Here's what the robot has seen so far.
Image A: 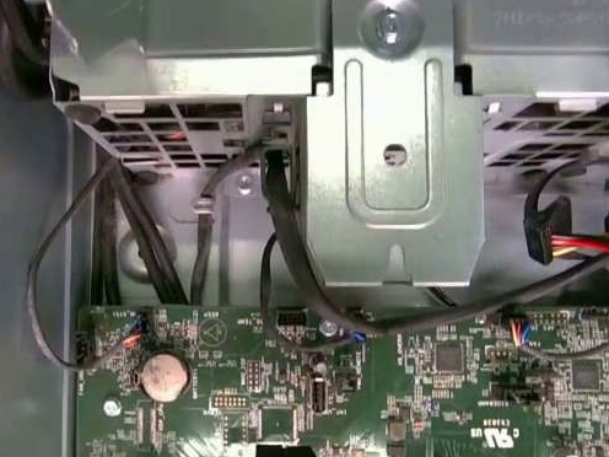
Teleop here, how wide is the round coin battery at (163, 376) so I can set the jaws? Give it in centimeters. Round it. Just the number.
2
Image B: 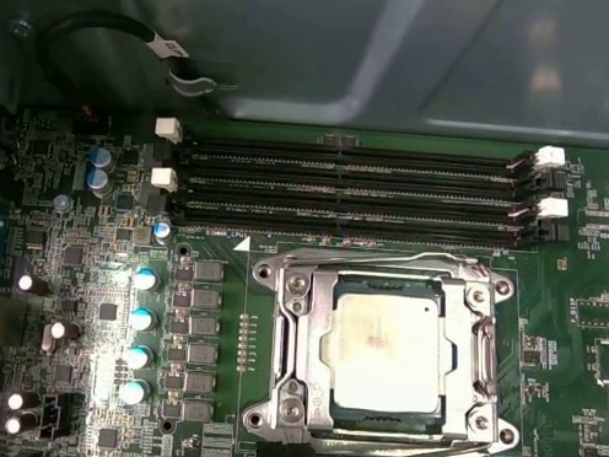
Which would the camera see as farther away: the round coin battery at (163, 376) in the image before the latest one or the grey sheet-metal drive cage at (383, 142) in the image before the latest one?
round coin battery
